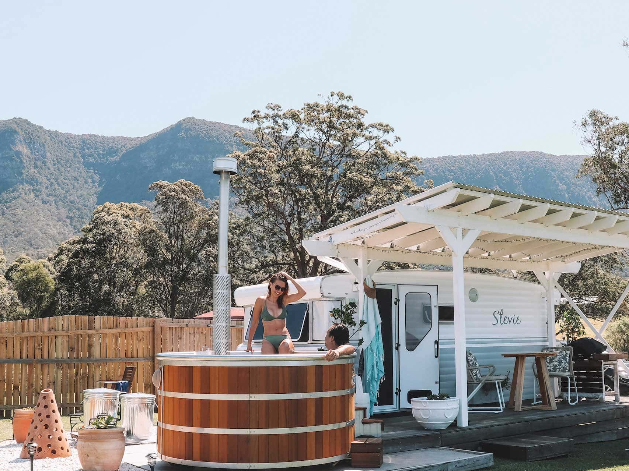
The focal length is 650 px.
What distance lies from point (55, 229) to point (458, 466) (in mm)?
56515

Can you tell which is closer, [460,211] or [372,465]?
[372,465]

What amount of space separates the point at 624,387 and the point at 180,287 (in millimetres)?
21512

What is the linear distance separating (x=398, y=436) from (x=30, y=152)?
6924cm

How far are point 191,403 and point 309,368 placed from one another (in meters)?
1.11

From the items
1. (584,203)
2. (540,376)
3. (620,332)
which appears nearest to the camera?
(540,376)

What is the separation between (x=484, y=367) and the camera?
31.7 ft

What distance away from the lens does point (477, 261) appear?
11.0 meters

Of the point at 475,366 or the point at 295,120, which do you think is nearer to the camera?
the point at 475,366

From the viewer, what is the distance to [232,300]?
17837 mm

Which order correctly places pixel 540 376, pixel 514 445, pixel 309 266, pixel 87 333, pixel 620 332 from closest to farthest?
1. pixel 514 445
2. pixel 540 376
3. pixel 87 333
4. pixel 620 332
5. pixel 309 266

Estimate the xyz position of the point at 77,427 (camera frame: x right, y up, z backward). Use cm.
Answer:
(-333, -272, -947)

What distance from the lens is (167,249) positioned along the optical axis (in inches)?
1202

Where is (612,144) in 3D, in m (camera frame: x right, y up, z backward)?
(10.41, 3.20, -22.20)

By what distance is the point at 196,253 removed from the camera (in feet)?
101

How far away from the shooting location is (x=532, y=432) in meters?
8.32

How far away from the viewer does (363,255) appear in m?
9.21

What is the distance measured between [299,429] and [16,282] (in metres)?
30.5

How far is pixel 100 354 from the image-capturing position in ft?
41.6

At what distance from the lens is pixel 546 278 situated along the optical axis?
37.9ft

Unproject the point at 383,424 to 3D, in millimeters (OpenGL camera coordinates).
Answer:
(872, -2372, -8114)

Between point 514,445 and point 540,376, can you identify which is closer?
point 514,445

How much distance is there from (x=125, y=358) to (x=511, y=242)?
25.1ft
